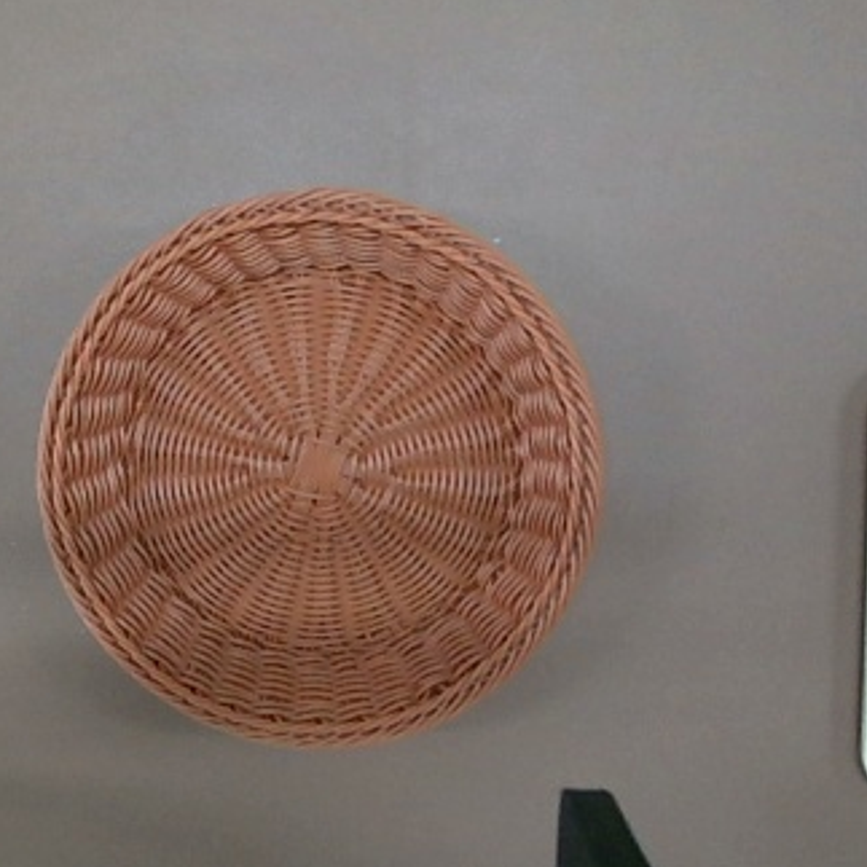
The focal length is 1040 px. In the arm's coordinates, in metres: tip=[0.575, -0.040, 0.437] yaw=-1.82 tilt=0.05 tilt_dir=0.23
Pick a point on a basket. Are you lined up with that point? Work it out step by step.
Basket: at (318, 465)
Spot straight below the gripper: (330, 475)
Offset right in the picture ≈ -0.007 m
Offset up in the picture ≈ 0.006 m
Picture right, in the arm's axes = (cos(yaw), sin(yaw)) = (cos(-1.82), sin(-1.82)) = (-0.247, -0.969)
Picture up, in the arm's axes = (-sin(yaw), cos(yaw)) = (0.969, -0.247)
Move = offset right * picture right + offset up * picture up = -0.007 * (-0.247, -0.969) + 0.006 * (0.969, -0.247) = (0.008, 0.005) m
Goal = tip + move = (0.575, -0.040) + (0.008, 0.005) = (0.583, -0.035) m
Length of the move = sqrt(0.008^2 + 0.005^2) = 0.009 m
Lined up (within 0.02 m)? 0.009 < 0.02, so yes
